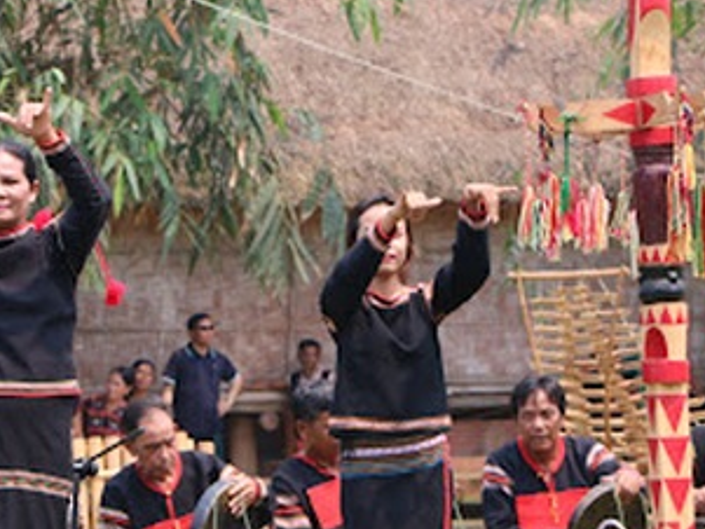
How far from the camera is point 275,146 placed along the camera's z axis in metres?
18.4

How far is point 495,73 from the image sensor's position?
843 inches

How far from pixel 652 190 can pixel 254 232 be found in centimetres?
992

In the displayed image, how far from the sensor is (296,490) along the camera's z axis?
33.0 feet

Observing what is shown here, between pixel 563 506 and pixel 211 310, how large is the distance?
32.8 ft

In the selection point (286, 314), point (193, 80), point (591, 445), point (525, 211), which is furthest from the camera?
point (286, 314)

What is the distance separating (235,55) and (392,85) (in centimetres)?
507

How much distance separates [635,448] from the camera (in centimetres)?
1660

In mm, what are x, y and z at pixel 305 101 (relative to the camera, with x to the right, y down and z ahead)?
(-390, -1356, 20616)

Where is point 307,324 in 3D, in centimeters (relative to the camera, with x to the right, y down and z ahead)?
(-35, 47, 1967)

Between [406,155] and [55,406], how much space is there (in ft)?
39.1

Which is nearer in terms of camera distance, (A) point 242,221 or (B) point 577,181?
(B) point 577,181

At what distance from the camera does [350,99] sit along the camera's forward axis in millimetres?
20665

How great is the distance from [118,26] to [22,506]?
853 centimetres

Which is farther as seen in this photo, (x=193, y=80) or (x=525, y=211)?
(x=193, y=80)

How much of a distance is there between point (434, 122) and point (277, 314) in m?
2.23

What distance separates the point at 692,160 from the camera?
718 centimetres

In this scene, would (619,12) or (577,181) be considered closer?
(577,181)

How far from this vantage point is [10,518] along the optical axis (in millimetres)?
7864

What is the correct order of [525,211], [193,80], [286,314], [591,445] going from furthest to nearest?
[286,314] > [193,80] > [591,445] > [525,211]

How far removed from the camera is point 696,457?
10.8m

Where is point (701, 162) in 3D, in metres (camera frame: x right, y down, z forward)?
(1.01, -0.30, 7.25)

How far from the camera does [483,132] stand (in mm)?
20378
